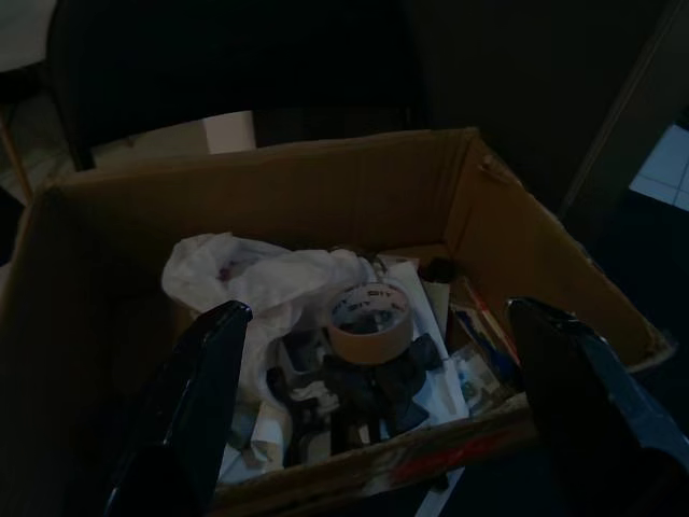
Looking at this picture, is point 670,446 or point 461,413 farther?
point 461,413

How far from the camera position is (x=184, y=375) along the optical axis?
74 mm

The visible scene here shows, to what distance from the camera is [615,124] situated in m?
0.488

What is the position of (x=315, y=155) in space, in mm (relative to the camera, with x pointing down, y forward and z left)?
(-100, 438, 32)

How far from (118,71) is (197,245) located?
0.206m

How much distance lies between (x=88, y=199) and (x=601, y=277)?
0.439 m

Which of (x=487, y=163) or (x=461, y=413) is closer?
(x=461, y=413)

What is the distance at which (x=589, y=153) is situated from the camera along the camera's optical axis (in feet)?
1.703

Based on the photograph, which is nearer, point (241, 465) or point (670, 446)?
point (670, 446)

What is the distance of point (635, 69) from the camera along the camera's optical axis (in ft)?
1.475

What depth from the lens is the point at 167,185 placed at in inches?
16.26

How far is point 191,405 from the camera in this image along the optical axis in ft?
0.231

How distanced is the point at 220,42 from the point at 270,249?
22.9cm

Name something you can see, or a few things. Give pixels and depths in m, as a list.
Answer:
- crumpled white plastic bag (253,275): 0.385 m

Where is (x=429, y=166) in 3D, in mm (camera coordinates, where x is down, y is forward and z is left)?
(-99, 484, -89)

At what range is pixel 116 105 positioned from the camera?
1.499 feet

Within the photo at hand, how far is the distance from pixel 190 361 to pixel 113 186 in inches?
14.90

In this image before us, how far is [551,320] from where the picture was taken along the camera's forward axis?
0.292 feet
